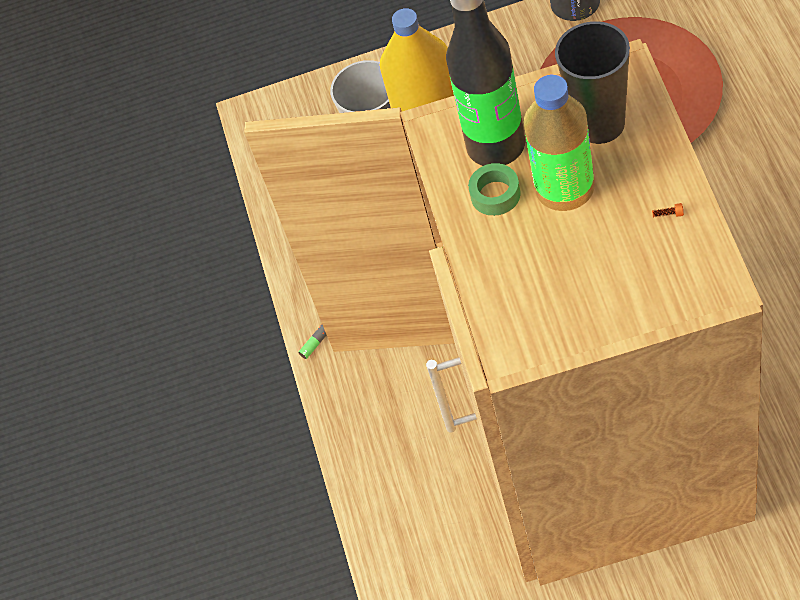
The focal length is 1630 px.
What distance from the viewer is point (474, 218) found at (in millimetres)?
1590

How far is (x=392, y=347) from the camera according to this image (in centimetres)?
206.9

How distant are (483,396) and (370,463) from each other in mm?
516

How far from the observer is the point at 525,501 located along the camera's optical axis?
1.684 m

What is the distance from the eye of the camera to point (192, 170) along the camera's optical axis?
3.435m

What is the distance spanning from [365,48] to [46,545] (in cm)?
126.1

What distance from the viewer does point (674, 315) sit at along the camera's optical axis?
149.5 centimetres

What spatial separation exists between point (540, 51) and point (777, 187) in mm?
399

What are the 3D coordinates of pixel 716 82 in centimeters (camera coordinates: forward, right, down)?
(218.5, 42.3, -29.1)

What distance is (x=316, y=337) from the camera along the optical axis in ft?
6.838

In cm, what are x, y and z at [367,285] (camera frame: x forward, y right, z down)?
(194.5, -3.9, -1.7)

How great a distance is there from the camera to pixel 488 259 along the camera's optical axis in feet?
5.124

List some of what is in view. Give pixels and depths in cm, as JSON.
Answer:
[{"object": "cup", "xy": [592, 59], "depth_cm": 158.3}]

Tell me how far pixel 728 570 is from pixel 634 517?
0.484ft

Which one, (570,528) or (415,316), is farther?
(415,316)

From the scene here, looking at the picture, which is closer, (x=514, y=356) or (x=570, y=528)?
(x=514, y=356)

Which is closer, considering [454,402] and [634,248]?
[634,248]

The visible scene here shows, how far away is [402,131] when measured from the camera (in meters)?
1.691
